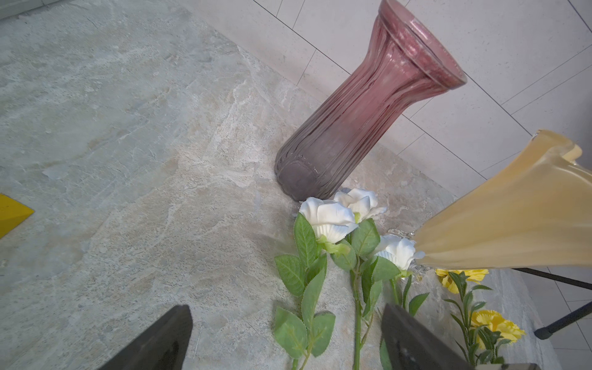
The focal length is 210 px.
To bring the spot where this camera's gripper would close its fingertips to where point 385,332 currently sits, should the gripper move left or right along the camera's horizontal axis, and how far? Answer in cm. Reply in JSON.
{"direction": "right", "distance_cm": 4.3}

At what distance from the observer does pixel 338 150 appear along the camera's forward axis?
24.0cm

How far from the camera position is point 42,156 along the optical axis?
0.633ft

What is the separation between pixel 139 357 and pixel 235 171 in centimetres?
23.3

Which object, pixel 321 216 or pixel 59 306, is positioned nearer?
pixel 59 306

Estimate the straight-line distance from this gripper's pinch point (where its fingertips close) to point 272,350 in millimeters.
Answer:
151

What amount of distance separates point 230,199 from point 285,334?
0.15 metres

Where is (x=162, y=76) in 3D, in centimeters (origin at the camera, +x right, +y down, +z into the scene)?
(-18.1, -15.6, 29.8)

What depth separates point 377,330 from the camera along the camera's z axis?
272 millimetres

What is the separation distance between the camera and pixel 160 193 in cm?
22.6

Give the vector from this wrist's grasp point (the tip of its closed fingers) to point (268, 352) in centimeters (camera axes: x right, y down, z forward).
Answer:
(-2.0, 9.9, 11.1)

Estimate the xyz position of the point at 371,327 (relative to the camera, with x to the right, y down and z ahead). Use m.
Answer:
(0.108, 0.165, 0.270)

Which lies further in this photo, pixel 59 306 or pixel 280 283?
pixel 280 283

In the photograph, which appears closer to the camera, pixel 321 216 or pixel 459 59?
pixel 321 216

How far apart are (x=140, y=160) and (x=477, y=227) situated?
394 millimetres

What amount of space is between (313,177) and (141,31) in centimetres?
33.8

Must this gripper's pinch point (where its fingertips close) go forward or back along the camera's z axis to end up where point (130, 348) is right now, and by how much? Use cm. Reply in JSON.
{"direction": "back", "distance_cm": 2.9}

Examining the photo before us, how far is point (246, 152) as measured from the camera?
306 millimetres

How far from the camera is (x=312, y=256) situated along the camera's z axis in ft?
0.81

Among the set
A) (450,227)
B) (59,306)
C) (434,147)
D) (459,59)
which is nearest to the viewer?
(59,306)

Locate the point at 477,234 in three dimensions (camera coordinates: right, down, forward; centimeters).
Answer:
(22.1, 4.7, 24.2)

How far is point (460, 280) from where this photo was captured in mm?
364

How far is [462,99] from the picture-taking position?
44.9cm

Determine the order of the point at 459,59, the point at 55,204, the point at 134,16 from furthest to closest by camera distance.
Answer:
the point at 459,59, the point at 134,16, the point at 55,204

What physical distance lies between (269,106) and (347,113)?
0.20 metres

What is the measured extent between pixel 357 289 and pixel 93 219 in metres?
0.31

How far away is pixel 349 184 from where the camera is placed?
0.39m
